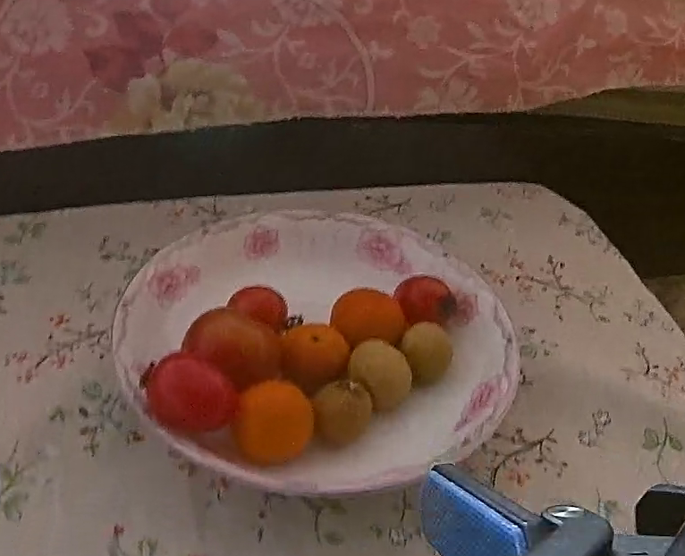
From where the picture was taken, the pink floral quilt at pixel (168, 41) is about 373 mm away.
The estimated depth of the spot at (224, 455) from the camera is 251 mm.
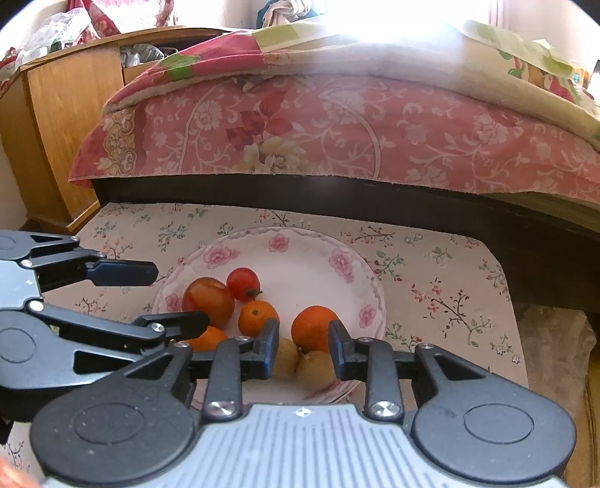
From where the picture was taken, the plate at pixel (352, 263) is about 236 mm away.
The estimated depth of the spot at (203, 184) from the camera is 342 mm.
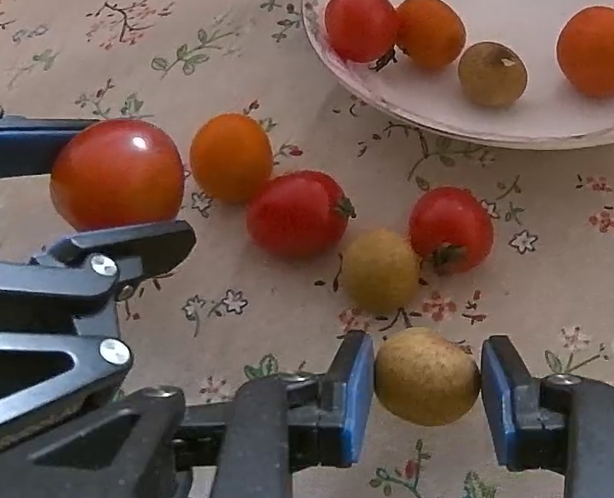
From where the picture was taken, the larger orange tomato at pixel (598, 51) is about 210 mm away.
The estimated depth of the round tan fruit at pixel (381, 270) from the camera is 196 mm.
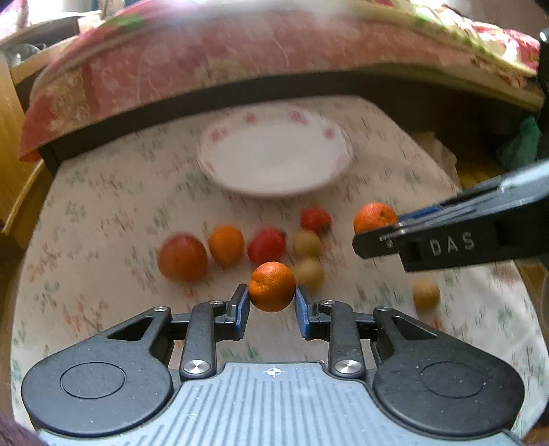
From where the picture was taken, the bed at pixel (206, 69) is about 333 mm away.
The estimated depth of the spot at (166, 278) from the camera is 200 mm.
